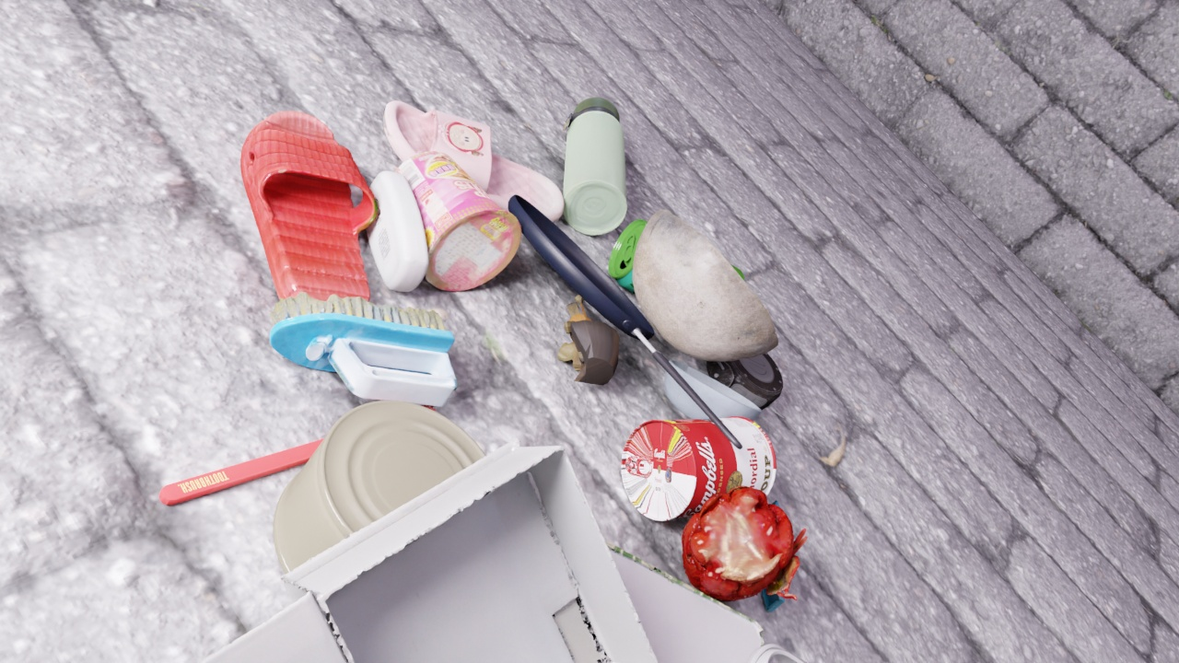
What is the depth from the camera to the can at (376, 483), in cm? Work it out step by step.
Edge pixels: (275, 549), (469, 435)
True size across the line of sight ≈ 14.5 cm
Size in pixels = √((469 − 275)² + (549 − 435)²) = 225 px
Focal length ≈ 850 px
Distance = focal length × true size / size in pixels = 850 × 14.5 / 225 = 54.8 cm
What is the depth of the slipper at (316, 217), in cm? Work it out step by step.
Edge pixels: (285, 111), (340, 296)
True size across the line of sight ≈ 16.3 cm
Size in pixels = √((340 − 285)² + (296 − 111)²) = 193 px
Distance = focal length × true size / size in pixels = 850 × 16.3 / 193 = 71.8 cm
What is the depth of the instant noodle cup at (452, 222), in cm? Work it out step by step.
Edge pixels: (435, 152), (471, 289)
True size across the line of sight ≈ 13.2 cm
Size in pixels = √((471 − 435)² + (289 − 152)²) = 142 px
Distance = focal length × true size / size in pixels = 850 × 13.2 / 142 = 79.0 cm
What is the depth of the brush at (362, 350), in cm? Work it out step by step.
Edge pixels: (269, 338), (449, 357)
True size across the line of sight ≈ 13.5 cm
Size in pixels = √((449 − 269)² + (357 − 338)²) = 181 px
Distance = focal length × true size / size in pixels = 850 × 13.5 / 181 = 63.4 cm
